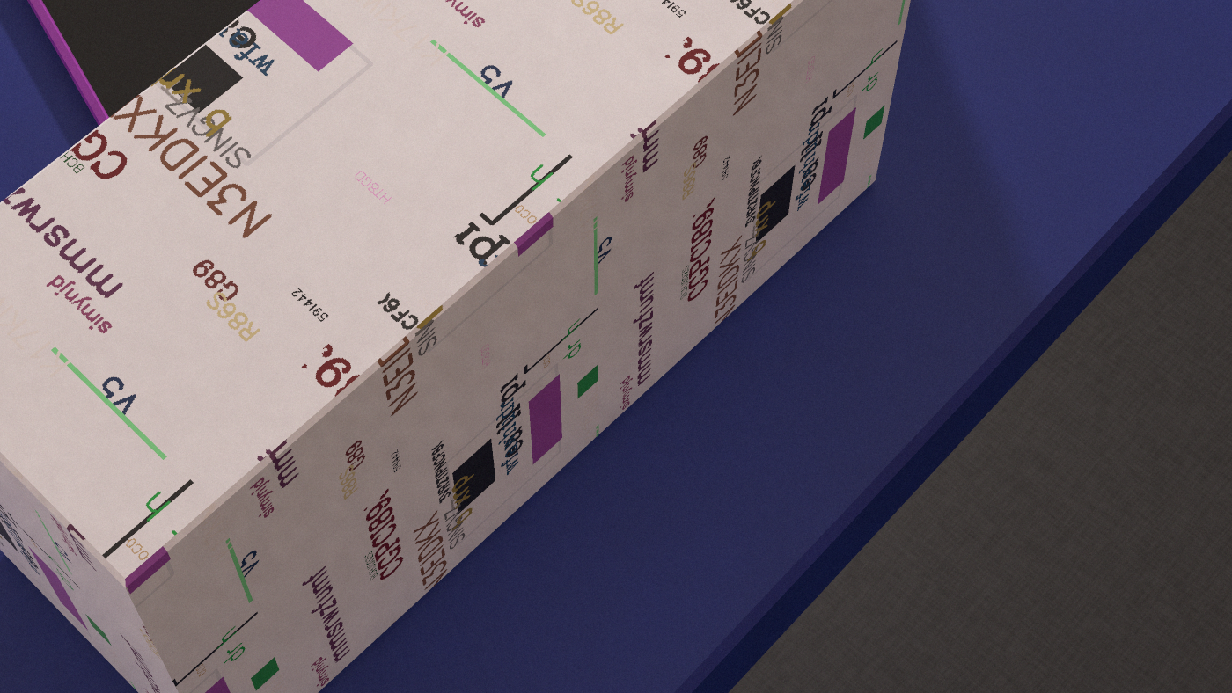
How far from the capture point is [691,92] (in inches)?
14.45

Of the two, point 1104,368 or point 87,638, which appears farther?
point 1104,368

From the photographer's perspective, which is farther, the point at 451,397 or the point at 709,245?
the point at 709,245

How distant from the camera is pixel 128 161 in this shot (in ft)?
1.183

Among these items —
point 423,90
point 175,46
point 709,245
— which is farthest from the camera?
point 175,46

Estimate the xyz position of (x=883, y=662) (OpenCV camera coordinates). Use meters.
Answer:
(0.131, 0.155, 1.141)

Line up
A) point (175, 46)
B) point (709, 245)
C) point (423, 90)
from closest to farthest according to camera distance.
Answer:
point (423, 90) → point (709, 245) → point (175, 46)

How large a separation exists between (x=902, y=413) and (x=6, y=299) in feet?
0.580

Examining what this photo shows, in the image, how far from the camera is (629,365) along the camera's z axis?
430 mm

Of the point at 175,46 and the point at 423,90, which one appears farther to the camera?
the point at 175,46

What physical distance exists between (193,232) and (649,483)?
119 mm

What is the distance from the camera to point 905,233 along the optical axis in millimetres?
464

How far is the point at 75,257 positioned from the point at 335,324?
4.2cm

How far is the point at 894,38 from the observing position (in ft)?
1.381

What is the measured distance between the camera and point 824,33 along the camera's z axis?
39.3cm

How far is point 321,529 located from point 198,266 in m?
0.048

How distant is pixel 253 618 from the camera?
37.3 cm

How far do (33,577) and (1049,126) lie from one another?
220 mm

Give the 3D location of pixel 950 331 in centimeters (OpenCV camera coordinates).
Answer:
(6.5, -0.3, 45.4)

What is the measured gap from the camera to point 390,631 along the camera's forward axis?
16.76 inches

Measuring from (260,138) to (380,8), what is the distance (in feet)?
0.100

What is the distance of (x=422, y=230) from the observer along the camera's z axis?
1.165 feet

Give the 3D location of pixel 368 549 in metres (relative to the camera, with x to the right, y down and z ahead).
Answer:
(-0.042, 0.034, 0.391)
